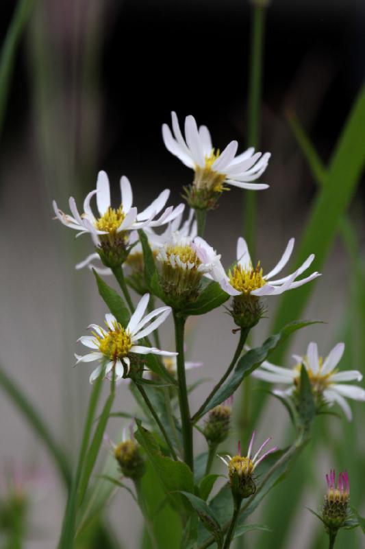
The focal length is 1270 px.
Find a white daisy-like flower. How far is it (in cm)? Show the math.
Location: (112, 215)
Opposite edges: (56, 215), (183, 207)
Size in pixels = √((183 − 56)² + (215 − 207)²) = 127 px
True size ≈ 3.0 cm
Depth = focal length × true size / size in pixels = 1270 × 3.0 / 127 = 30.0 cm
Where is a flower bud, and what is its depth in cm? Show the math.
Location: (336, 501)
Opposite edges: (333, 530), (340, 473)
Size in pixels = √((340 − 333)² + (530 − 473)²) = 57 px
True size ≈ 1.2 cm
Depth = focal length × true size / size in pixels = 1270 × 1.2 / 57 = 26.7 cm
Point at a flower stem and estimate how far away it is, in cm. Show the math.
Location: (183, 391)
Opposite edges: (176, 313), (191, 469)
Size in pixels = √((191 − 176)² + (469 − 313)²) = 157 px
True size ≈ 3.4 cm
Depth = focal length × true size / size in pixels = 1270 × 3.4 / 157 = 27.5 cm
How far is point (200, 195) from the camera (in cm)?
30.6
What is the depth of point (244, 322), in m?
0.283
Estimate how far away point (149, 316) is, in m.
0.275
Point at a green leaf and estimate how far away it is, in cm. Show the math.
Location: (251, 363)
Opposite edges: (196, 418), (316, 320)
Size in pixels = √((316 − 196)² + (418 − 320)²) = 155 px
True size ≈ 3.4 cm
Depth = focal length × true size / size in pixels = 1270 × 3.4 / 155 = 27.9 cm
